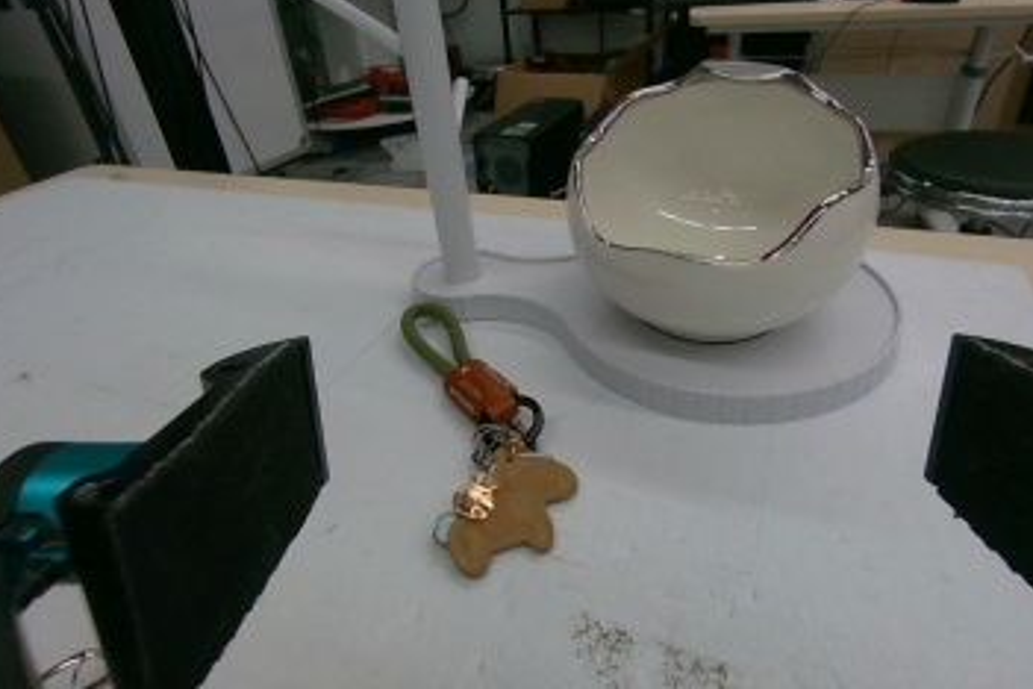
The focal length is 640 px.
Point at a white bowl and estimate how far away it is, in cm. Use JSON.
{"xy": [728, 181], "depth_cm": 32.9}
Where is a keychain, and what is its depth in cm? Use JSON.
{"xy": [498, 519], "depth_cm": 22.9}
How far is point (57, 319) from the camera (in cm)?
37.9
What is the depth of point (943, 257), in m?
0.378
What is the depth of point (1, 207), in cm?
55.8
